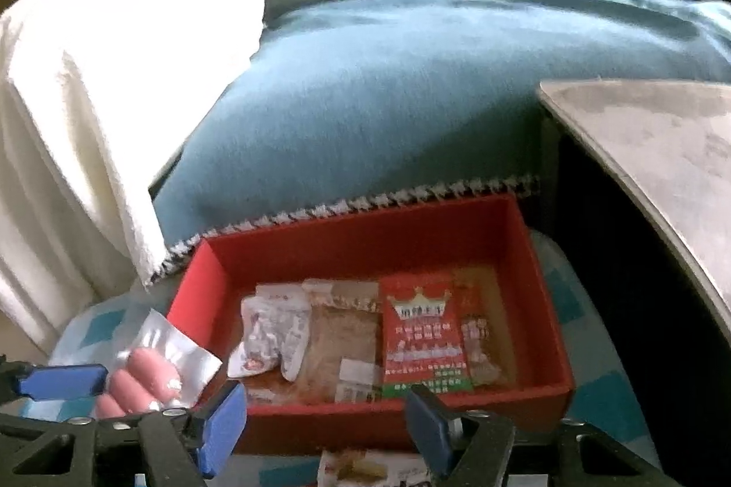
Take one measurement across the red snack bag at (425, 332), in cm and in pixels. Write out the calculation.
True span ≈ 5.7 cm
Edges: (383, 336), (461, 330)
Span in the image = √((461 − 383)² + (336 − 330)²) = 78 px
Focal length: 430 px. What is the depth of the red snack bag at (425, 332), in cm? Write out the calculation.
Depth = focal length × true span ÷ span in the image = 430 × 5.7 ÷ 78 = 31.4 cm
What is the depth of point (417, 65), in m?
0.35
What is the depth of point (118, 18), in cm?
32.4
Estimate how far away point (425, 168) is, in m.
0.35
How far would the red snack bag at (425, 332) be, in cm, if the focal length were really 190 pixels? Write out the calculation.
Depth = focal length × true span ÷ span in the image = 190 × 5.7 ÷ 78 = 13.9 cm
